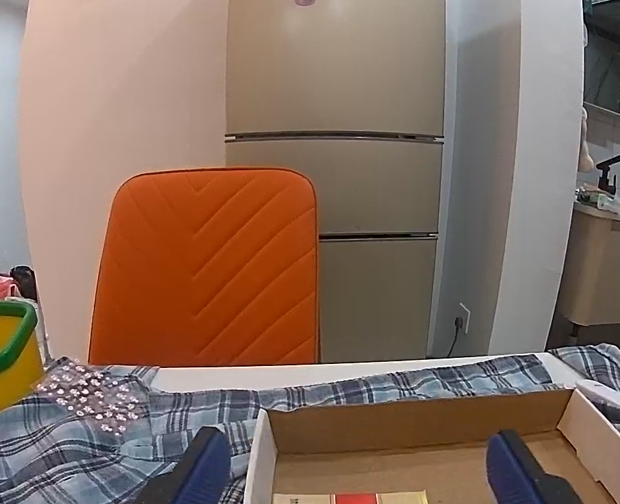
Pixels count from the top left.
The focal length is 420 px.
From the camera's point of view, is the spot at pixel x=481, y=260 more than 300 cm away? No
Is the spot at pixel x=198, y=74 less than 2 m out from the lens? Yes
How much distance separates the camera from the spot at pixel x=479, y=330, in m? Approximately 1.273 m
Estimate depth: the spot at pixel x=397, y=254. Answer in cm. Approximately 102.5 cm
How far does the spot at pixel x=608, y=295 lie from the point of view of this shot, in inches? Approximately 46.3 in
